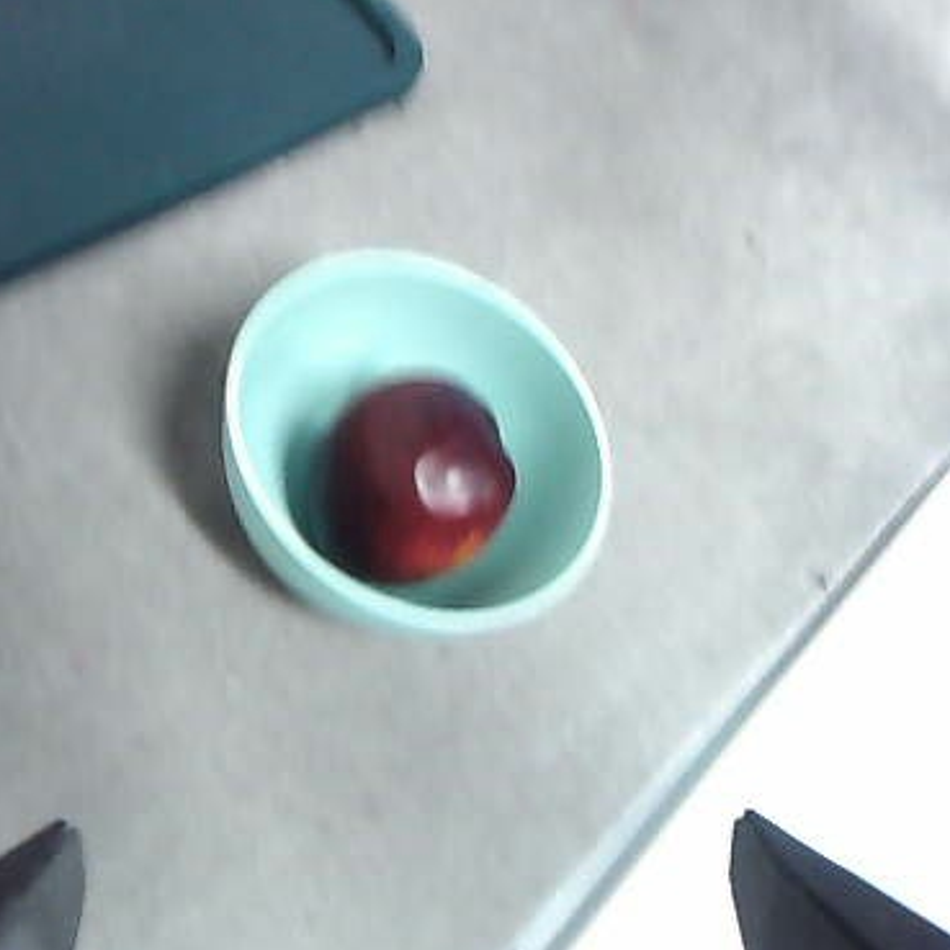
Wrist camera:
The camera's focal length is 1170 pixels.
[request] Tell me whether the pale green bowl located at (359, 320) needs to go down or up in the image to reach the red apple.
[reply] Down
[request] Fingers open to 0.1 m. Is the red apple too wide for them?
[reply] No
